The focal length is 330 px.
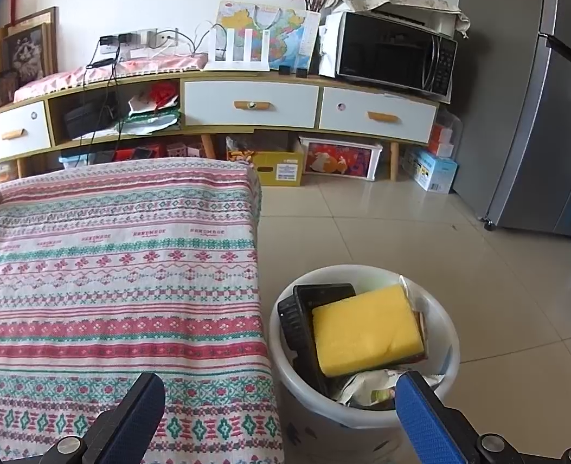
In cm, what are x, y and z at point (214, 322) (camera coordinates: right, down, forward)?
(-6.2, 7.8, 27.9)

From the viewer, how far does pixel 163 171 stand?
1.715 ft

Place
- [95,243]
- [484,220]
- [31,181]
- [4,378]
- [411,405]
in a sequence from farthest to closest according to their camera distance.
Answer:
[484,220] → [31,181] → [95,243] → [4,378] → [411,405]

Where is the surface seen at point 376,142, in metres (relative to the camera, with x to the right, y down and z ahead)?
(0.372, -0.379, 1.316)

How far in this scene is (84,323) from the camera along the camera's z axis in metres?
0.25

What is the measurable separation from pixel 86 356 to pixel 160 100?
1.14 m

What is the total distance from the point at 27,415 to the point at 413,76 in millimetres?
1346

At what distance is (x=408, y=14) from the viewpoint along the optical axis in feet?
3.29

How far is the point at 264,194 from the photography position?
46.12 inches

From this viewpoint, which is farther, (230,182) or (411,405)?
(230,182)

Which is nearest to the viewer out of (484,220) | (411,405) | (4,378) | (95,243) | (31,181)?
(411,405)

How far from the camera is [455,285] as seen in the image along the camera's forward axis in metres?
0.85

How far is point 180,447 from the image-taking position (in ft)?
0.57

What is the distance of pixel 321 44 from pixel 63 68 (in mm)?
1107

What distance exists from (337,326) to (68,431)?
9.06 inches

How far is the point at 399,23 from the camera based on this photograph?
3.137ft

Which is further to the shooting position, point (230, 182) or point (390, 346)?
point (230, 182)

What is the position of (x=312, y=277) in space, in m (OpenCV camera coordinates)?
(0.028, 0.048, 0.352)

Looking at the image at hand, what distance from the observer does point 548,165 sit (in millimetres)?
975

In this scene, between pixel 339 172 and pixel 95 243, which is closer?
pixel 95 243

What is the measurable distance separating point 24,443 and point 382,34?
129.3cm

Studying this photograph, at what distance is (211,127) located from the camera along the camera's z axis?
1152 mm

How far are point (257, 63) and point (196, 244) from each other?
3.276ft
